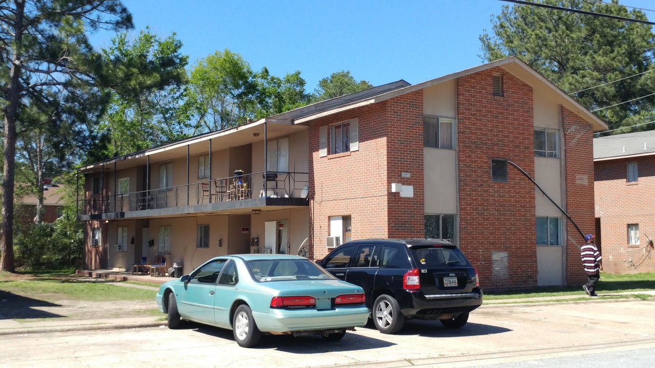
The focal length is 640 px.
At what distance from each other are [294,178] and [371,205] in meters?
4.44

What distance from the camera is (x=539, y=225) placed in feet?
71.2

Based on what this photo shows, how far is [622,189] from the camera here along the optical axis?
31.2 metres

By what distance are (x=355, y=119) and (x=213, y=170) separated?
9.91 meters

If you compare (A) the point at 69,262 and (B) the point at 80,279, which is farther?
(A) the point at 69,262

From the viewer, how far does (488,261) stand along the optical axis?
2003 cm

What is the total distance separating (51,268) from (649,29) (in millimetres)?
43469

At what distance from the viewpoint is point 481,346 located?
1048cm

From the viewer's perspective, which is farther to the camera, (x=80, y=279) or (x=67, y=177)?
(x=67, y=177)

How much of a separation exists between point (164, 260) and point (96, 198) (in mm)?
9062

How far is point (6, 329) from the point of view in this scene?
1169 cm

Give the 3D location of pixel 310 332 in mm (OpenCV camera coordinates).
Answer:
(-260, 2257, 9703)

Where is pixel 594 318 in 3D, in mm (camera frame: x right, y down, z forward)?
(5930, 2991, 14172)

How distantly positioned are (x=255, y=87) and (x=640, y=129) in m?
29.5

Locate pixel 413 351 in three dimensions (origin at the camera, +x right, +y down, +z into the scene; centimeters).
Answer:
(134, 261, 995)

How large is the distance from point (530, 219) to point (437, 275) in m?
10.7

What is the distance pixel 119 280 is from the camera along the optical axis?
28.4 meters

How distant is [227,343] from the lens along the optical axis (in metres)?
10.4

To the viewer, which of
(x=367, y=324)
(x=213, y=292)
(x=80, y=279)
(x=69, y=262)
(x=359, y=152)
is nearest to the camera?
(x=213, y=292)

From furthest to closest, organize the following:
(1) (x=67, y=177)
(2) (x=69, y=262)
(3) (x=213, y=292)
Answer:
1. (1) (x=67, y=177)
2. (2) (x=69, y=262)
3. (3) (x=213, y=292)

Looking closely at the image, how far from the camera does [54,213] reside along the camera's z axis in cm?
6247

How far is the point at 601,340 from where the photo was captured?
37.0 feet

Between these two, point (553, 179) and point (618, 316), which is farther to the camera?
point (553, 179)
